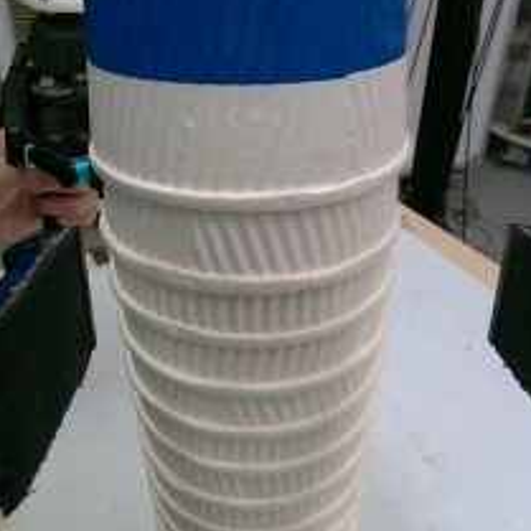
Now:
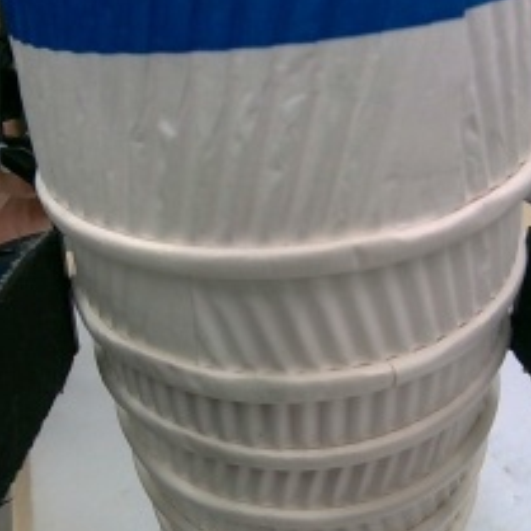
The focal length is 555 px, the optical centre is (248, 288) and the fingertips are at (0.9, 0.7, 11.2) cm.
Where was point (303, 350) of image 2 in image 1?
[256, 261]
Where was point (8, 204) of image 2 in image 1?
[13, 202]
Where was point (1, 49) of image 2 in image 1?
[24, 73]
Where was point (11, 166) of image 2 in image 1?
[37, 162]
